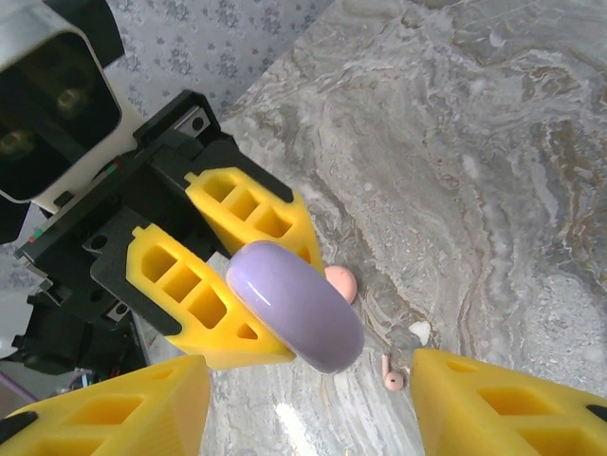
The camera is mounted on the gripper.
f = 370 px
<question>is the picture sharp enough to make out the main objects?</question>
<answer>yes, fairly clear</answer>
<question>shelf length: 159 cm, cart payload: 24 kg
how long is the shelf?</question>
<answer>159 cm</answer>
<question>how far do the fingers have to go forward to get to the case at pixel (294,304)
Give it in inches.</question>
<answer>That'd be 0.5 in.</answer>
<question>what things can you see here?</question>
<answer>robot arm, yellow gripper fingers, rounded purple object, pink earbud, pink rounded object, marbled surface</answer>
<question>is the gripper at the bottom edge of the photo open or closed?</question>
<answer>open</answer>
